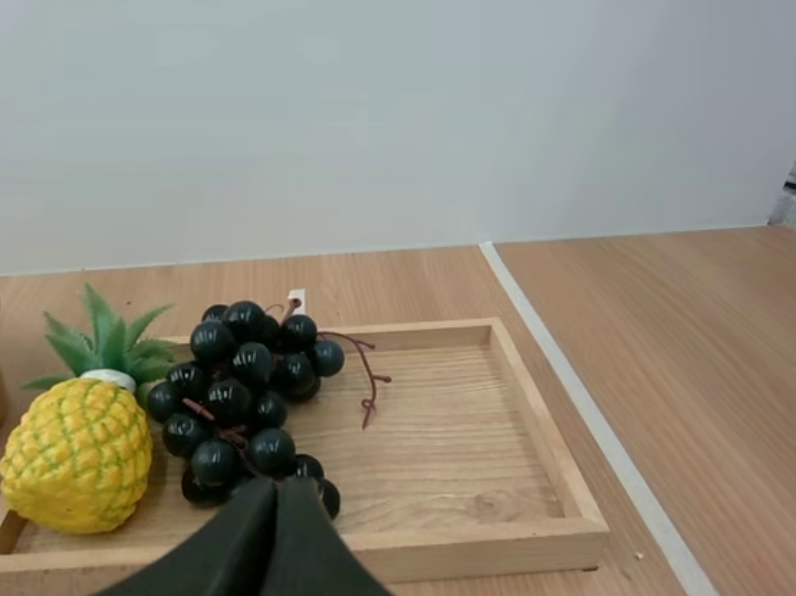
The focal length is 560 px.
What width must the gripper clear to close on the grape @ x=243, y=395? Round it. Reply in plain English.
I'd estimate 2 cm.
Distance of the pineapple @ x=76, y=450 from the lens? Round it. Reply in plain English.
Its depth is about 22 cm.
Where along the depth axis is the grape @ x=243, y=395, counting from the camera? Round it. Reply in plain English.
About 25 cm from the camera.
